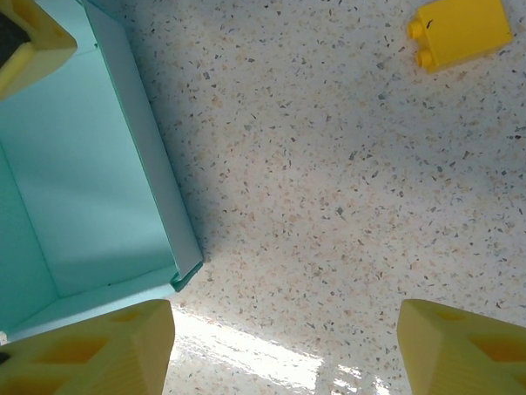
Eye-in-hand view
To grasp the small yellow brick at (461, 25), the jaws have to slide right.
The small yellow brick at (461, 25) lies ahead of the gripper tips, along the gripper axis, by 12 cm.
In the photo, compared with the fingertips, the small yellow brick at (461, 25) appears higher.
